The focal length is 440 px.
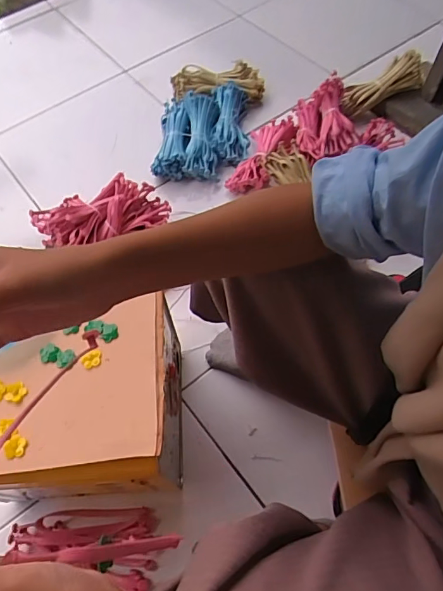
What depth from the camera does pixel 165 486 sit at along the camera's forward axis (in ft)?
2.148

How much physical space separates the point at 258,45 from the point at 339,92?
0.470 metres

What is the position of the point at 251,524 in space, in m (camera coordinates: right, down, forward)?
(0.025, 0.189, 0.364)

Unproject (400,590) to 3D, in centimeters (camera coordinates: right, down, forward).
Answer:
(14.2, 23.4, 34.9)

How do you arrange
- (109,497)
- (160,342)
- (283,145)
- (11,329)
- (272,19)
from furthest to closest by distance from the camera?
1. (272,19)
2. (283,145)
3. (109,497)
4. (160,342)
5. (11,329)

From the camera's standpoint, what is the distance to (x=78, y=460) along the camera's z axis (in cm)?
45.7

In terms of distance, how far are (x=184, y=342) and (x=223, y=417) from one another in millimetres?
155

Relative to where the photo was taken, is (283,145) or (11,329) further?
(283,145)

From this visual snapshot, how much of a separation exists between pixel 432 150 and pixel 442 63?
76.8cm

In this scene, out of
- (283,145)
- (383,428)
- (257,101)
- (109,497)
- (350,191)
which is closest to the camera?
(350,191)

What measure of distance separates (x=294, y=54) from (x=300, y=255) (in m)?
1.177

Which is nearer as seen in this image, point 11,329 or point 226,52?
point 11,329

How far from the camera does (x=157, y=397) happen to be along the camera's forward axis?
48.4cm

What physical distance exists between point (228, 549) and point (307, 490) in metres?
0.348

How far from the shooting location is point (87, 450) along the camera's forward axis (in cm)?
46.2

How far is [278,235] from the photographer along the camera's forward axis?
1.130ft

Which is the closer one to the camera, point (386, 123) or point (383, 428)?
point (383, 428)

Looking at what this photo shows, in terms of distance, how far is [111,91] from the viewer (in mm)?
1070

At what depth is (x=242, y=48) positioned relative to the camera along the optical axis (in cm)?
126.8

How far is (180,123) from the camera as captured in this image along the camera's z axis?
95.0 centimetres

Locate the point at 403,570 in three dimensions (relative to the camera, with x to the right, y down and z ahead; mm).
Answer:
(151, 228, 365)

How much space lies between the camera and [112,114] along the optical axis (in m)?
1.089

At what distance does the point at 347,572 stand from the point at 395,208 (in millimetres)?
288
